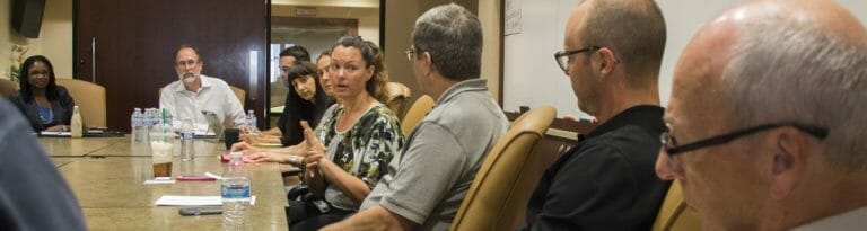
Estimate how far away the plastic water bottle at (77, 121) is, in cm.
380.3
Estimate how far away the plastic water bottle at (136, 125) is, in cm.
378.7
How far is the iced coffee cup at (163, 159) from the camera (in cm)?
219.9
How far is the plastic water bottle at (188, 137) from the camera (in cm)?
283.8
